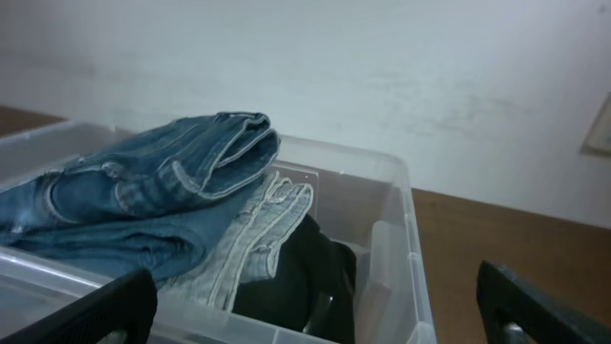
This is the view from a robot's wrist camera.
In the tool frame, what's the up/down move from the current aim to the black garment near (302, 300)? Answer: Offset is 103 millimetres down.
